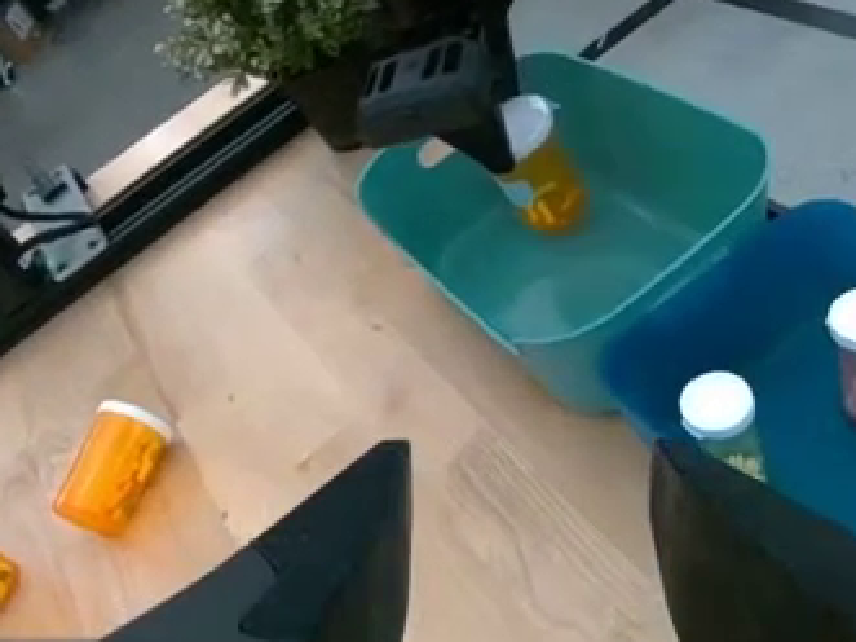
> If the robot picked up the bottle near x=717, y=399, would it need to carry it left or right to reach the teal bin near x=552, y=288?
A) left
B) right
A
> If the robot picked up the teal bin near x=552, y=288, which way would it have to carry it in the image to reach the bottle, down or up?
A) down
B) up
A
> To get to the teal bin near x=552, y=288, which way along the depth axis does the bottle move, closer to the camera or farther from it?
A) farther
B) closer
A
